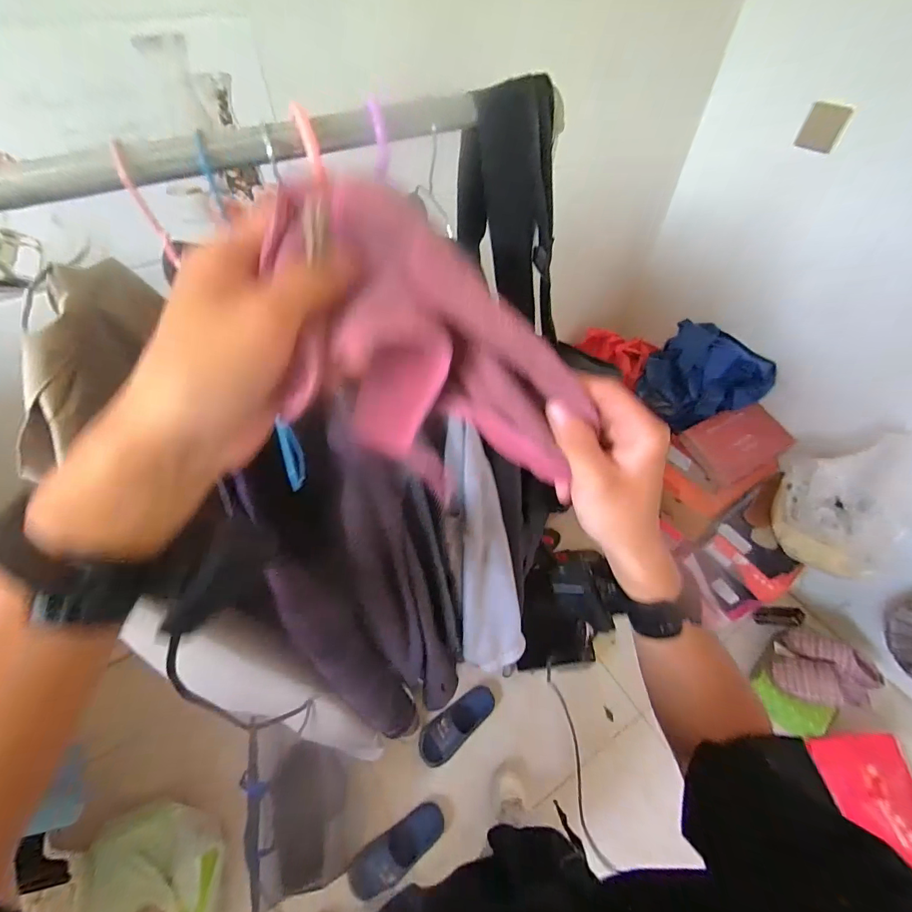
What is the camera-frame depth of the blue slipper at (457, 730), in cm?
127.0
